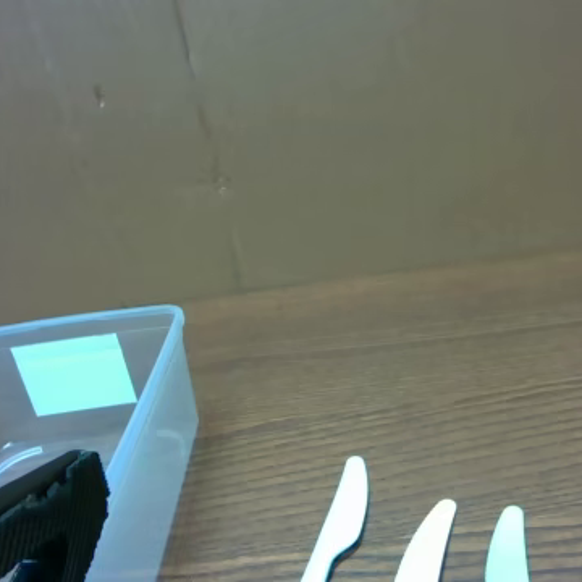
Input: Which side of the white knife located at <345, 518> would I tap, right or left as seen in the image, to move it closer to the white plastic utensil located at <506, 552>? Answer in JSON.
Output: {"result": "left"}
Input: Working rightmost-first in the camera view, which should be grasped before the other, the white plastic utensil located at <506, 552> or the white knife located at <345, 518>? Answer in JSON.
Output: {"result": "the white plastic utensil"}
